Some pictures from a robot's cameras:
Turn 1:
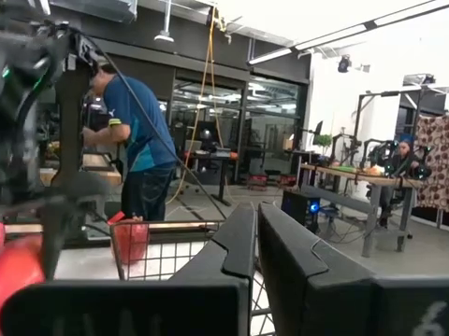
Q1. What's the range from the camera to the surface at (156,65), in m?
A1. ~4.00 m.

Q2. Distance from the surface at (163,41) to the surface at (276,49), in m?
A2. ~1.65 m.

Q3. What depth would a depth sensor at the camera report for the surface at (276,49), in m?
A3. ~4.48 m.

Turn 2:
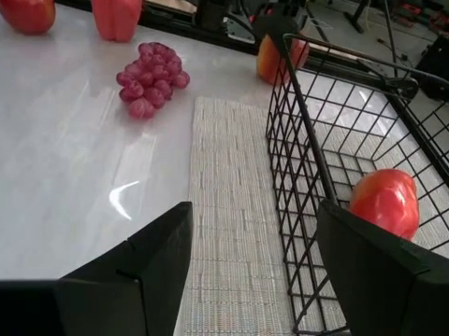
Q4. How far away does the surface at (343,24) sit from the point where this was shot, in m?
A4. ~3.72 m.

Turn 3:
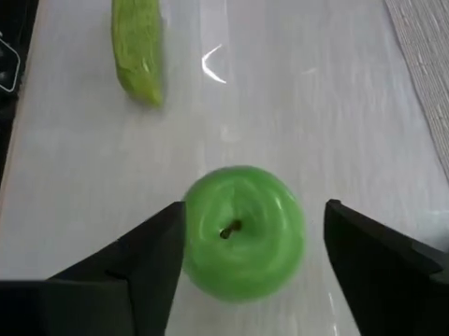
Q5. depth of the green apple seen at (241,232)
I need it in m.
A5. ~0.17 m.

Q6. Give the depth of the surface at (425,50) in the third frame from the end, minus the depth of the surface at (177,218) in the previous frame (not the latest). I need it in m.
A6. 3.86 m.

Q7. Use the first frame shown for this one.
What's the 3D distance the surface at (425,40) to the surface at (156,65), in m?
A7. ~3.57 m.

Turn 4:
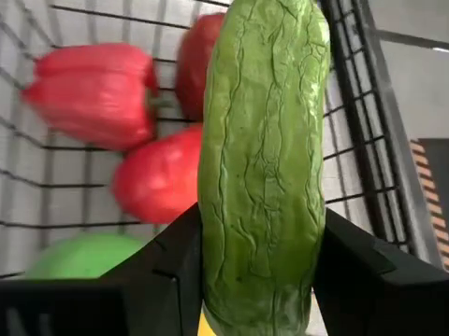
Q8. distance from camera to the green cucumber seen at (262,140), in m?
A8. ~0.08 m.

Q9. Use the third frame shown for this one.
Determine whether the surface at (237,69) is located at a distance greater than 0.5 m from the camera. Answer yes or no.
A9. No.

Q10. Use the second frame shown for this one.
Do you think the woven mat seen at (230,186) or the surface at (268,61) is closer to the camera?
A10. The woven mat seen at (230,186).

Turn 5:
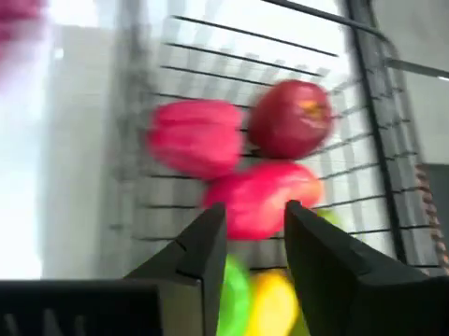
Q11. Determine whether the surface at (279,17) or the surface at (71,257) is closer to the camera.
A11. The surface at (71,257).

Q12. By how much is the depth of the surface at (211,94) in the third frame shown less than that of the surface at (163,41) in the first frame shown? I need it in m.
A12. 3.73 m.

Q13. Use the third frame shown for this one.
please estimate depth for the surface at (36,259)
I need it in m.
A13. ~0.24 m.

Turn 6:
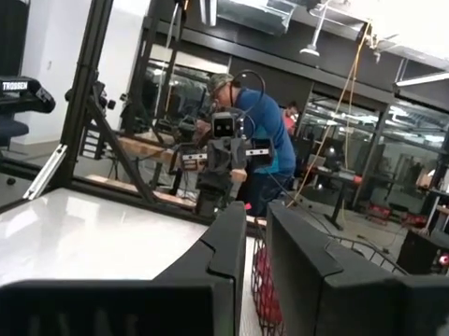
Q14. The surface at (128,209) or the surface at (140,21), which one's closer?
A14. The surface at (128,209).

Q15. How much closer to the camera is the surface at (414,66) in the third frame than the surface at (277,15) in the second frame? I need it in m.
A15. 0.08 m.

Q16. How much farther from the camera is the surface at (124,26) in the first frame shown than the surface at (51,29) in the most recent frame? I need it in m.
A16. 0.81 m.

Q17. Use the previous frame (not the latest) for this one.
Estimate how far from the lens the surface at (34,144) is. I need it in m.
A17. ~0.26 m.

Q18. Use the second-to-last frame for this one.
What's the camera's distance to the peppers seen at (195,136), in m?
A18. ~0.24 m.

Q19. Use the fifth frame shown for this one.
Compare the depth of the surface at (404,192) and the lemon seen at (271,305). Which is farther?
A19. The surface at (404,192).

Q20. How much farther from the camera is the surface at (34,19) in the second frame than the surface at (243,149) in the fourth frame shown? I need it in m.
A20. 0.31 m.

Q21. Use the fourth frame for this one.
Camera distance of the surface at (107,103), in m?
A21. ~0.18 m.

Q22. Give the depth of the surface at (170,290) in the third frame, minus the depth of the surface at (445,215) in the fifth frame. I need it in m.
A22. -1.47 m.

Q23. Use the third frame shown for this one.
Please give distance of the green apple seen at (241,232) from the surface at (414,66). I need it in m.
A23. ~0.23 m.

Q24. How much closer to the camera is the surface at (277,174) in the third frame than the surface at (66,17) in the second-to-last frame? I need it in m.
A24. 0.06 m.

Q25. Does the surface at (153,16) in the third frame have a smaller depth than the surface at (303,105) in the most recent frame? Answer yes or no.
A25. Yes.

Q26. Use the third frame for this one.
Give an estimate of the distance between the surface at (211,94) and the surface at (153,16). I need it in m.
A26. ~0.08 m.

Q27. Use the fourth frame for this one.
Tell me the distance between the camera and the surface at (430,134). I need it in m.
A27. ~1.61 m.

